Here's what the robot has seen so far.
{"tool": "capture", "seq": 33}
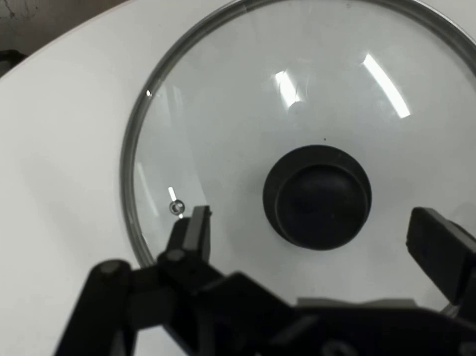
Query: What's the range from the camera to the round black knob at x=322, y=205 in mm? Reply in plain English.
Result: Approximately 191mm.
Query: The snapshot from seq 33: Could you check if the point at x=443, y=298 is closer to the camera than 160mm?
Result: nope
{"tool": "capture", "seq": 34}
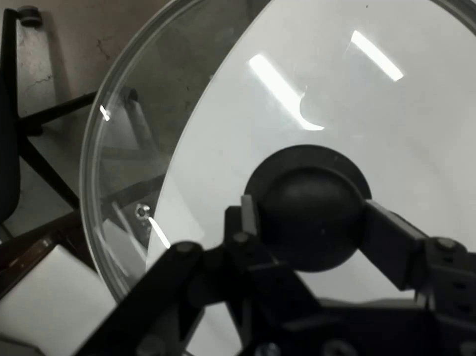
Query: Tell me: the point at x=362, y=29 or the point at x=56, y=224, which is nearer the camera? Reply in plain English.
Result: The point at x=362, y=29.
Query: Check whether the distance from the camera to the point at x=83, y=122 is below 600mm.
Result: nope
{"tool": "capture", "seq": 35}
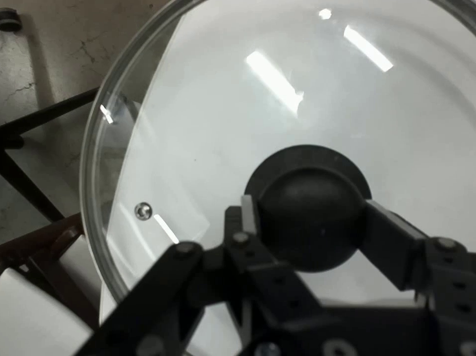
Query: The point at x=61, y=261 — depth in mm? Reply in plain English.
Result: It's roughly 620mm from the lens.
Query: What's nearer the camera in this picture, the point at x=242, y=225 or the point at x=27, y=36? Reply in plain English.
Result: The point at x=242, y=225 is the nearer one.
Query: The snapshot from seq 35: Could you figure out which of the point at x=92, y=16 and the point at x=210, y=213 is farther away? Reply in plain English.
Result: The point at x=92, y=16 sits farther back.
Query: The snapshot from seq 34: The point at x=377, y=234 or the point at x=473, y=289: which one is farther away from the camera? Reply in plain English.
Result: The point at x=377, y=234 is more distant.
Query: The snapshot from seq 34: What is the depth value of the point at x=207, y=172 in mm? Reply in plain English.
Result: Looks like 371mm.
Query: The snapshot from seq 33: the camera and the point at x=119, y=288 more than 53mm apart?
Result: yep
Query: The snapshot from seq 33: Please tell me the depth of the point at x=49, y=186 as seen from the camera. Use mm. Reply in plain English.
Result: It's roughly 264mm from the lens.
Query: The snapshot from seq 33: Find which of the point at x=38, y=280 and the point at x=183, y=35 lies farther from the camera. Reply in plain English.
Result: The point at x=38, y=280 is the farther one.
